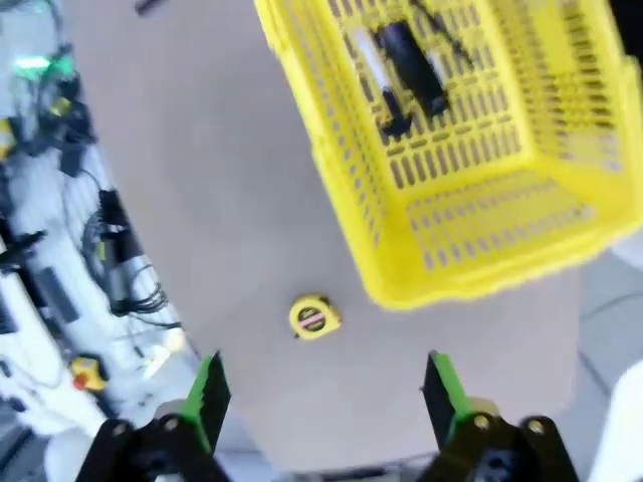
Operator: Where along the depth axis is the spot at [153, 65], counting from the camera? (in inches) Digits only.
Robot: 14.2
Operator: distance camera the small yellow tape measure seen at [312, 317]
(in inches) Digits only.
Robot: 16.8
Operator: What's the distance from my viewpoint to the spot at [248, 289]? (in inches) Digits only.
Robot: 17.6
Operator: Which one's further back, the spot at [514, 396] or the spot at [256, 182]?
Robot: spot at [514, 396]
